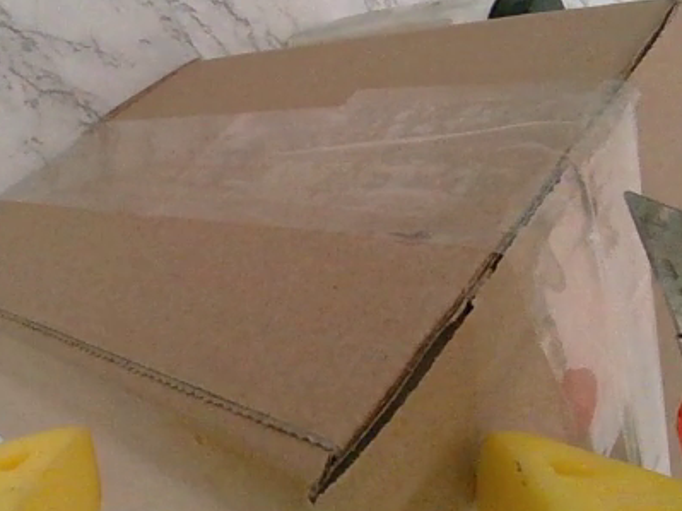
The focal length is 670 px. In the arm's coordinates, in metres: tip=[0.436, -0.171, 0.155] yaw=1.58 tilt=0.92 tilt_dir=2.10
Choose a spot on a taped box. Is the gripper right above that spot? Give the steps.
Taped box: pixel (318, 267)
Spot straight below the gripper: (286, 465)
Gap right in the image ≈ 0.011 m
Gap up in the image ≈ 0.027 m
Image right, in the arm's axes = (cos(yaw), sin(yaw)) = (cos(1.58), sin(1.58)) = (-0.009, 1.000)
Image up, in the arm's axes = (-sin(yaw), cos(yaw)) = (-1.000, -0.009)
Move = gap right × image right + gap up × image up = 0.011 × (-0.009, 1.000) + 0.027 × (-1.000, -0.009) = (-0.027, 0.011) m
New position = tip + move = (0.436, -0.171) + (-0.027, 0.011) = (0.409, -0.160) m
Length of the move = √((-0.027)² + 0.011²) = 0.029 m
Lined up (within 0.02 m)? 0.029 ≥ 0.02, so no
